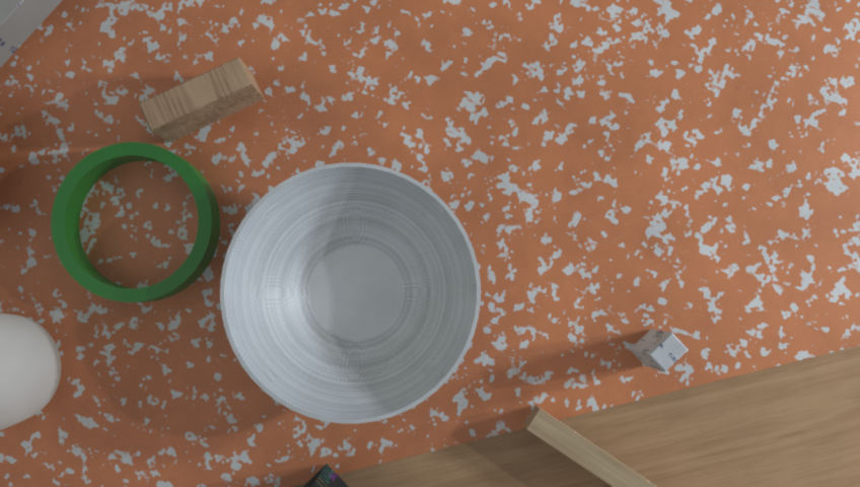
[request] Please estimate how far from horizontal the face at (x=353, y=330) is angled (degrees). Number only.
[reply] 0
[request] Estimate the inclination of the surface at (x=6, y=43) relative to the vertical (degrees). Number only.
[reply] 0
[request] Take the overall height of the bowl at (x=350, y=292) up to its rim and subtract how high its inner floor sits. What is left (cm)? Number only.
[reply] 4.4
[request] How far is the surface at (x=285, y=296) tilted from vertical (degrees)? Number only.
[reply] 51
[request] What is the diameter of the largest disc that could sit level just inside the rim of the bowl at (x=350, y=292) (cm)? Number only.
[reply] 13.7
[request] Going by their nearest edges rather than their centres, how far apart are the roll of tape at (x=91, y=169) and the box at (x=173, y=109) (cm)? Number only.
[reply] 0.6
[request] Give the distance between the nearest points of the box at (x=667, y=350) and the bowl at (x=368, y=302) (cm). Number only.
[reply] 9.3
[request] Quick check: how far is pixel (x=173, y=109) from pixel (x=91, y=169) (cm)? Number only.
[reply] 6.4
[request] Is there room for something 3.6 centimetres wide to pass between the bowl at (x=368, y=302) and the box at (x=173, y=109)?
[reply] yes
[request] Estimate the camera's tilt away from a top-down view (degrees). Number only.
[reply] 3
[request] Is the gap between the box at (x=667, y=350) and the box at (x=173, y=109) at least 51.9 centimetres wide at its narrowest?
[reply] no
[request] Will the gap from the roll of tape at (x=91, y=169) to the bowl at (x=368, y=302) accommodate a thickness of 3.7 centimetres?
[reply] no
